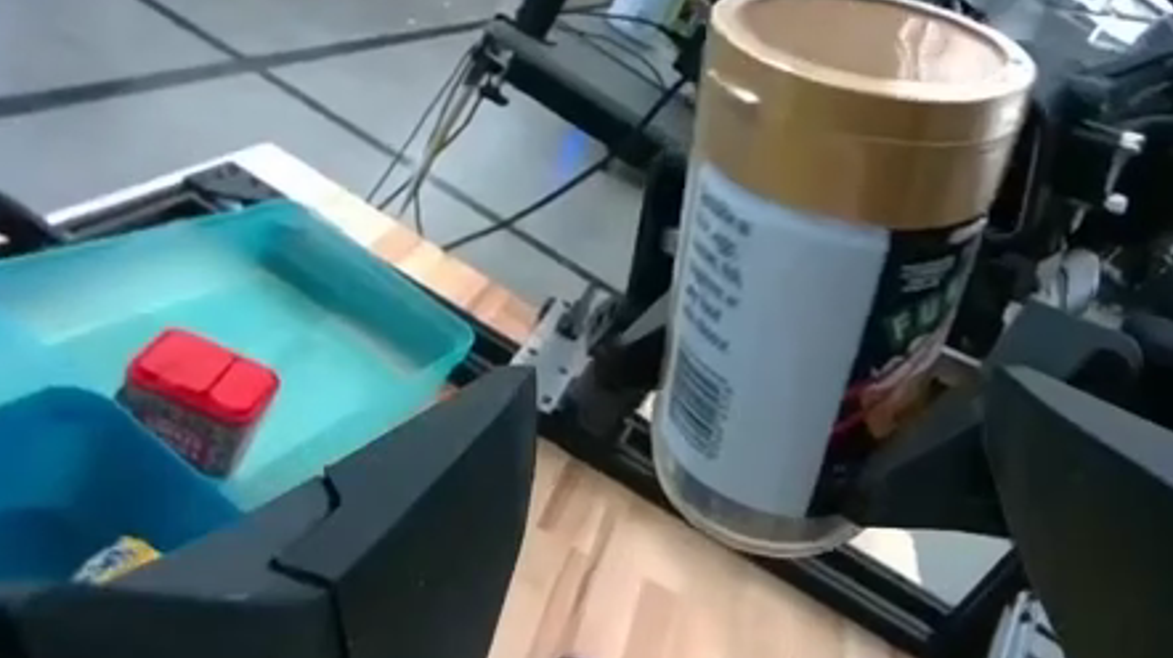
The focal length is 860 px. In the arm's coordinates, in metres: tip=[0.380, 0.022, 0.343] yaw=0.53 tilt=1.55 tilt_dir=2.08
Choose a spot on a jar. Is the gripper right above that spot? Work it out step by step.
Jar: at (831, 269)
Going straight down, the gripper lands: below the image
Offset right in the image: about 0.012 m
Offset up in the image: about 0.045 m
Image right, in the arm's axes = (cos(yaw), sin(yaw)) = (cos(0.53), sin(0.53)) = (0.863, 0.506)
Image up, in the arm's axes = (-sin(yaw), cos(yaw)) = (-0.506, 0.863)
Move = offset right * image right + offset up * image up = 0.012 * (0.863, 0.506) + 0.045 * (-0.506, 0.863) = (-0.012, 0.045) m
Target = tip + move = (0.380, 0.022) + (-0.012, 0.045) = (0.368, 0.067) m
Length of the move = sqrt((-0.012)^2 + 0.045^2) = 0.047 m
Lined up (within 0.02 m)? 0.047 >= 0.02, so no
